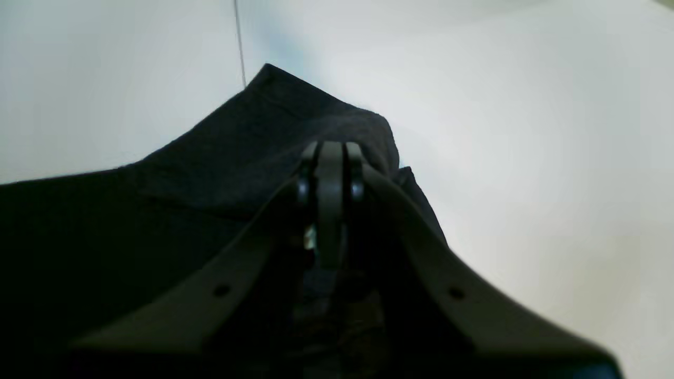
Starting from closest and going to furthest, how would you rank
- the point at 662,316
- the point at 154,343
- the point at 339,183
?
the point at 154,343, the point at 339,183, the point at 662,316

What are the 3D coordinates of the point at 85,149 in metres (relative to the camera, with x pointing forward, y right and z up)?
(0.245, -0.216, 0.035)

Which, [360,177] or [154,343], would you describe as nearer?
[154,343]

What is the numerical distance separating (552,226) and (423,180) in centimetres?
9.5

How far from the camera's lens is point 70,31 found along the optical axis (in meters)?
0.258

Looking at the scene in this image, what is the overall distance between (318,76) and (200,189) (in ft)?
0.408

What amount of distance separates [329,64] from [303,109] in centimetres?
4.9

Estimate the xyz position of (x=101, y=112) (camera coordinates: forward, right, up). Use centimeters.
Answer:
(24.7, -20.4, 6.7)

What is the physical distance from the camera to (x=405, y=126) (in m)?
0.220

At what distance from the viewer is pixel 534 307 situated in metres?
0.199

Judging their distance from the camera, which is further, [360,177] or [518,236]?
[518,236]

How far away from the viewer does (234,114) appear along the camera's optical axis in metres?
0.215

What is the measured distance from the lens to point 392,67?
0.225 metres

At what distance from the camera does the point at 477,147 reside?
21.3cm

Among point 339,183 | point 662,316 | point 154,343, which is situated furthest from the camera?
point 662,316

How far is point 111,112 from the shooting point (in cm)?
24.6

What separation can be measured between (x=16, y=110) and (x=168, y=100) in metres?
0.151

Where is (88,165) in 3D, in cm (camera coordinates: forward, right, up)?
(24.3, -21.2, 2.1)

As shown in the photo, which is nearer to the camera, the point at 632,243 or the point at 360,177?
the point at 360,177

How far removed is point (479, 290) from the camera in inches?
2.26

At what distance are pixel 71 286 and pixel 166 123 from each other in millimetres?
139

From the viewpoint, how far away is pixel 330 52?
0.758 ft

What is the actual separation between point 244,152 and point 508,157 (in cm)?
19.3
